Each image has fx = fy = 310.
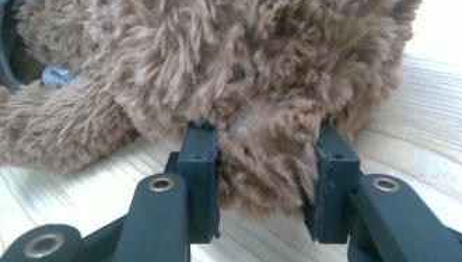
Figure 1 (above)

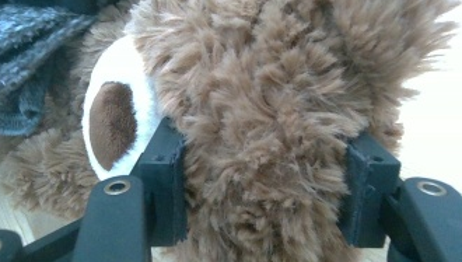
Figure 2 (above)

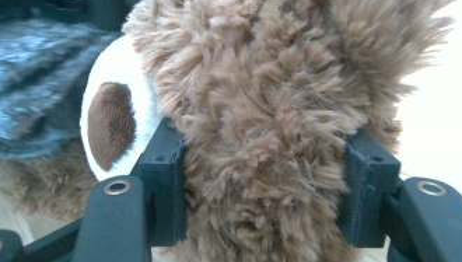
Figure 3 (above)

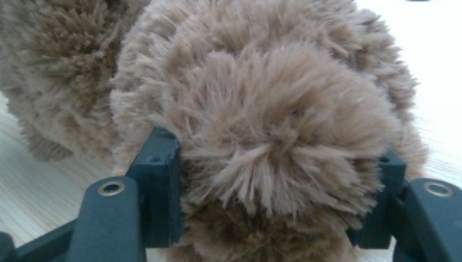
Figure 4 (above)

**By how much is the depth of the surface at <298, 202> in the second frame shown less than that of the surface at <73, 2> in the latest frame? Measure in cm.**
6.4 centimetres

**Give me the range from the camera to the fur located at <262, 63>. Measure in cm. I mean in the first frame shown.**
7.7 centimetres

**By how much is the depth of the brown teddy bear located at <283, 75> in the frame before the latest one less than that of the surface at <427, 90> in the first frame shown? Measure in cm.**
6.1 centimetres

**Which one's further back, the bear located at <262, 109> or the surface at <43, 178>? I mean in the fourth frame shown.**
the surface at <43, 178>

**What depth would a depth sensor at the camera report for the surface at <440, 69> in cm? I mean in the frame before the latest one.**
17.6 centimetres

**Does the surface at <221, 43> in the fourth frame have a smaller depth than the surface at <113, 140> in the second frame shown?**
yes

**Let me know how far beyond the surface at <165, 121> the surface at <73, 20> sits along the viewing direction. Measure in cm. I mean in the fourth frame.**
5.8 centimetres

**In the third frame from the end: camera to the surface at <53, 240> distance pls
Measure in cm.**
6.0 centimetres

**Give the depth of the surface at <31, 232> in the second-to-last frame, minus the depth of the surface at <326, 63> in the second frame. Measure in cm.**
13.6 centimetres

